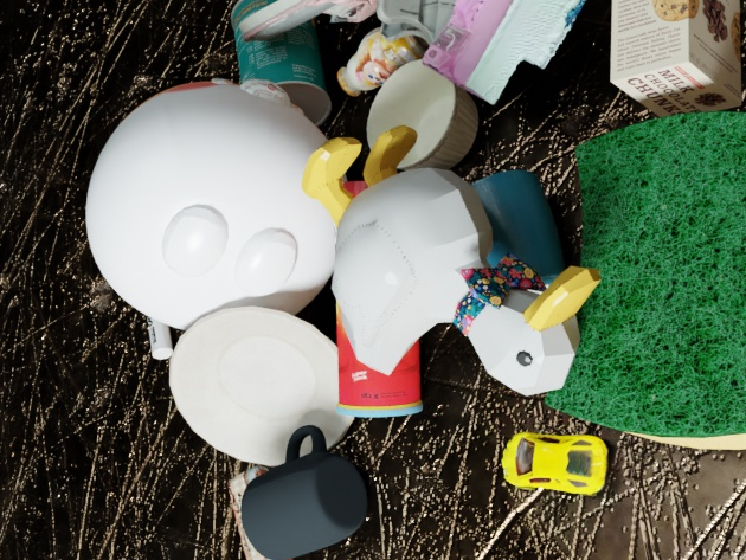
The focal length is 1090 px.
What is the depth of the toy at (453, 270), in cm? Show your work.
Edge pixels: (304, 174), (567, 378)
Physical span ≈ 27.2 cm
Apparent span = √((567 − 304)² + (378 − 174)²) = 333 px
Depth = focal length × physical span / apparent span = 1090 × 27.2 / 333 = 89.0 cm
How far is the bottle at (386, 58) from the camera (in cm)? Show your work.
Edge pixels: (341, 89), (417, 36)
Physical span ≈ 9.9 cm
Apparent span = √((417 − 341)² + (89 − 36)²) = 93 px
Depth = focal length × physical span / apparent span = 1090 × 9.9 / 93 = 116.0 cm
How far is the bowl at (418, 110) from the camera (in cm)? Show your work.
Edge pixels: (377, 92), (467, 153)
Physical span ≈ 11.0 cm
Apparent span = √((467 − 377)² + (153 − 92)²) = 109 px
Depth = focal length × physical span / apparent span = 1090 × 11.0 / 109 = 110.0 cm
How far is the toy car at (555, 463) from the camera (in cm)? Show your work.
Edge pixels: (502, 457), (607, 468)
Physical span ≈ 8.8 cm
Apparent span = √((607 − 502)² + (468 − 457)²) = 106 px
Depth = focal length × physical span / apparent span = 1090 × 8.8 / 106 = 90.5 cm
